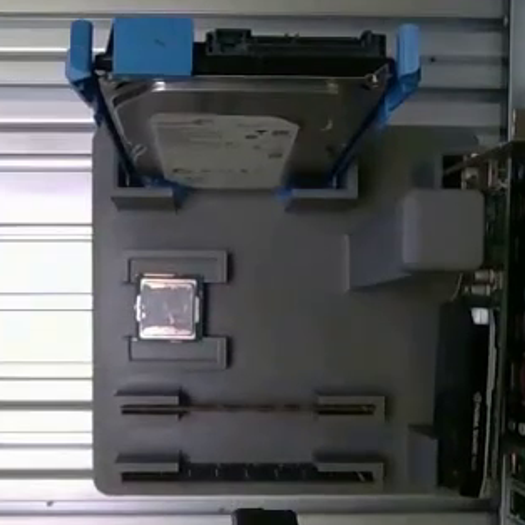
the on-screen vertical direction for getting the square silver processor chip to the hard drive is up
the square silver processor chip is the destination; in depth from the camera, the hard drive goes farther
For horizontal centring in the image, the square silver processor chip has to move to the right.
